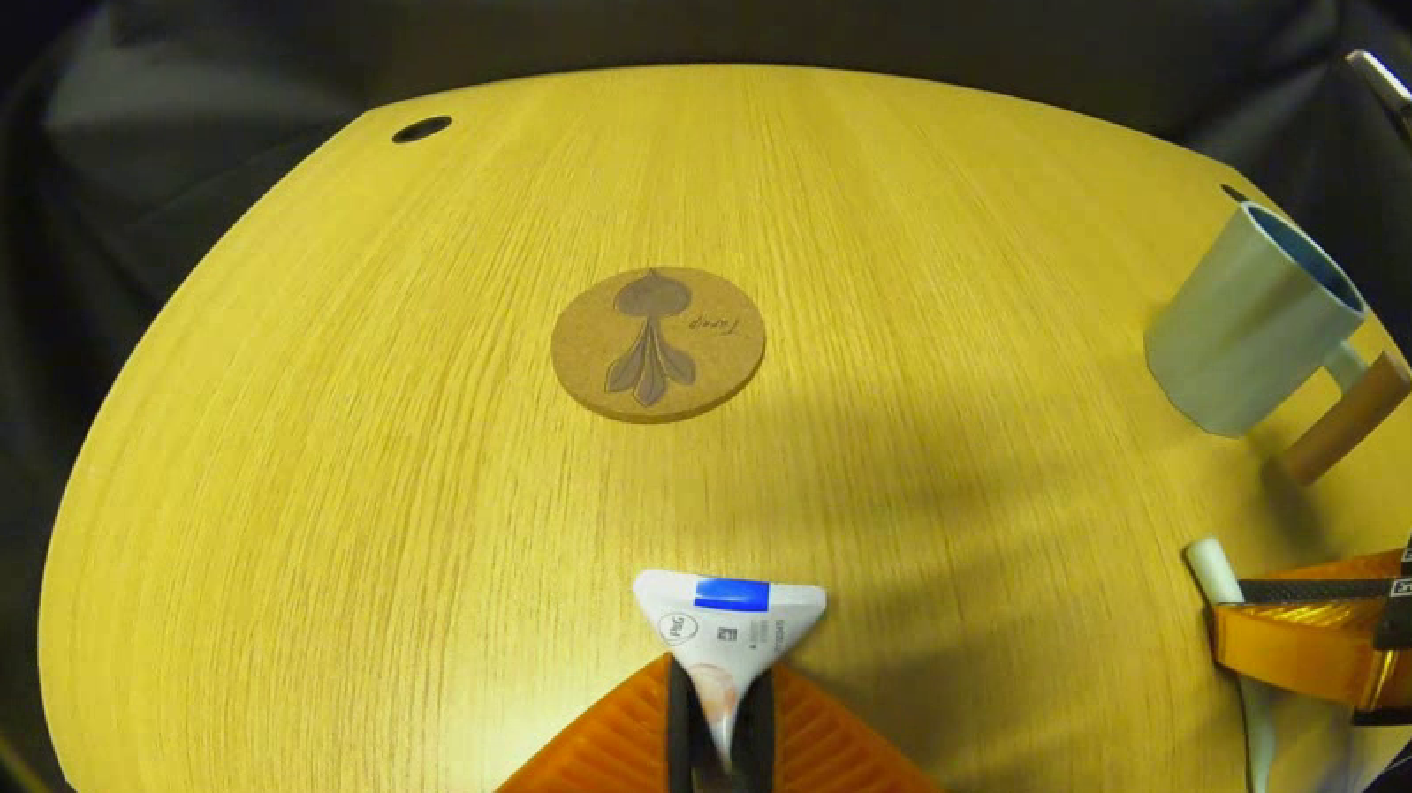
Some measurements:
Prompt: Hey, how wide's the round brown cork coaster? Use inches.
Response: 3.3

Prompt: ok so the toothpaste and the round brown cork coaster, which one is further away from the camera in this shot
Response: round brown cork coaster

